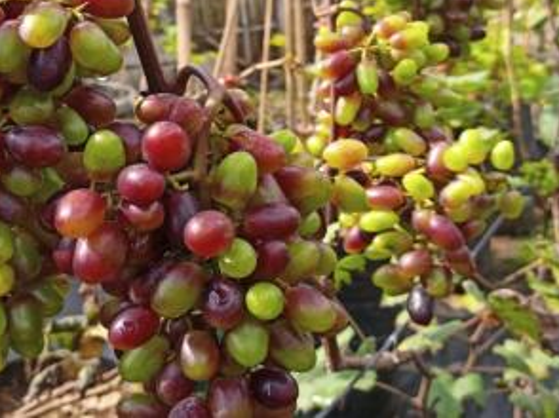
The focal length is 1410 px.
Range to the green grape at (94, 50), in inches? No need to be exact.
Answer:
25 in
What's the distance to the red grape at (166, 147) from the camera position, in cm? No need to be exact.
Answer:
63 cm
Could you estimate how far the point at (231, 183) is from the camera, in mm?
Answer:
643 mm
